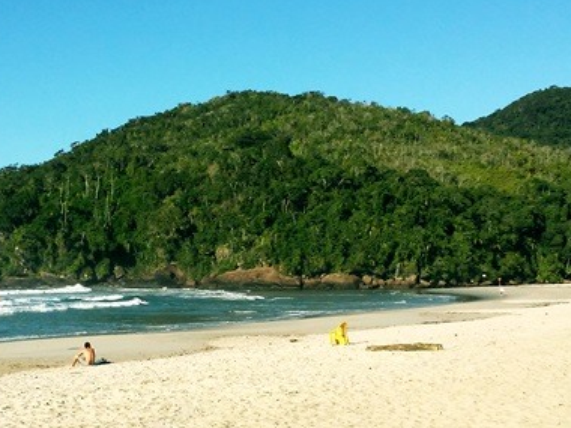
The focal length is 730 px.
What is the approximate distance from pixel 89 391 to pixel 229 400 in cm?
290

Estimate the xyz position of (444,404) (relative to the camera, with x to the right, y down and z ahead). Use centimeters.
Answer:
(240, 293, 1127)

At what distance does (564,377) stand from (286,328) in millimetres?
18516

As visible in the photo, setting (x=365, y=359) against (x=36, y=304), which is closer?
(x=365, y=359)

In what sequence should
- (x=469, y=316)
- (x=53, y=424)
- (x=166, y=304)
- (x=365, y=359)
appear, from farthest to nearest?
(x=166, y=304) → (x=469, y=316) → (x=365, y=359) → (x=53, y=424)

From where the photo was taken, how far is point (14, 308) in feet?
152

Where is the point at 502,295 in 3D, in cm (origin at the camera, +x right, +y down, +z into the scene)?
(1784, 683, 6219)

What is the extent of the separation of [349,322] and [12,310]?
885 inches

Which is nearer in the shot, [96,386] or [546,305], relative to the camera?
[96,386]

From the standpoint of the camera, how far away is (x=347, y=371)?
15.0 meters

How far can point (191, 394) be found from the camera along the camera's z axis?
12.6 meters

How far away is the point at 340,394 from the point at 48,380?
6498 millimetres

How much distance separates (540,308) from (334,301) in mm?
20440

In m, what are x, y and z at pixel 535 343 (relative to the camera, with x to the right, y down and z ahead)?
(6.57, 3.45, 19.85)

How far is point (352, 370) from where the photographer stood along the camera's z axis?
50.0 feet

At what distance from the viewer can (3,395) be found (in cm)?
1273

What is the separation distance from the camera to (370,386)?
513 inches

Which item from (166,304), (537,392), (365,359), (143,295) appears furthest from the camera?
(143,295)

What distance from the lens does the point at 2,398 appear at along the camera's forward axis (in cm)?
1237

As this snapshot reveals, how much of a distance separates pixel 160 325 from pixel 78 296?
3270cm

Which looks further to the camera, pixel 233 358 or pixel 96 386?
pixel 233 358

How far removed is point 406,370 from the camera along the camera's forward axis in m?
15.1

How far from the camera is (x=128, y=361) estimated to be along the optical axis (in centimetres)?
2003
